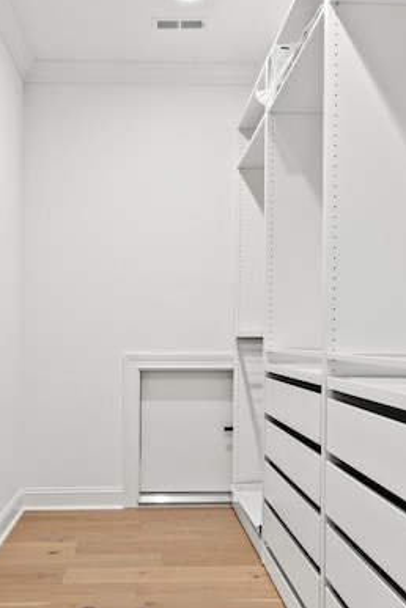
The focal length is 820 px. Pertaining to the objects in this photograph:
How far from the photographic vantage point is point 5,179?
12.8 ft

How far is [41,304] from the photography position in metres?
4.49

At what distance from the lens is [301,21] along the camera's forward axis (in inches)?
121

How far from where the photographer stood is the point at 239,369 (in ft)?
14.6

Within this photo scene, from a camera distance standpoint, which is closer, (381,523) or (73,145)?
(381,523)

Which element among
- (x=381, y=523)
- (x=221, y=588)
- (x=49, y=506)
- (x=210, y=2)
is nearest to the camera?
(x=381, y=523)

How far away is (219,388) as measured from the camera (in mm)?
4639

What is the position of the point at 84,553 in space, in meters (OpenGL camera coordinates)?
(-0.52, -1.09, -3.52)

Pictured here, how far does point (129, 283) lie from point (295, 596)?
90.3 inches

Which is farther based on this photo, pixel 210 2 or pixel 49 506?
pixel 49 506

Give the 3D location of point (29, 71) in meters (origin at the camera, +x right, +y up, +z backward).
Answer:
(-0.95, 1.26, -4.50)

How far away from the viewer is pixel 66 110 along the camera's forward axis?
4.56m

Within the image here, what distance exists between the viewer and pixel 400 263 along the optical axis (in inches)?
86.6

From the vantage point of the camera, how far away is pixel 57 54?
4.44m

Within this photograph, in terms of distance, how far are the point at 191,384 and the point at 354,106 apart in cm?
264

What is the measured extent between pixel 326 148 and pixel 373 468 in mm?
940

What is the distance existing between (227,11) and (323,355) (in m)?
2.22

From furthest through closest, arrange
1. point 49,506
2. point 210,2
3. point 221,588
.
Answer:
point 49,506
point 210,2
point 221,588

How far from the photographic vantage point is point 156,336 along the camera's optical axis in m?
4.57

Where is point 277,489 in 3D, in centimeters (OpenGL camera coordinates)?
(27, -69, -303)

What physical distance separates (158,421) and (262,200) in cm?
136

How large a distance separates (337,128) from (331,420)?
777 mm
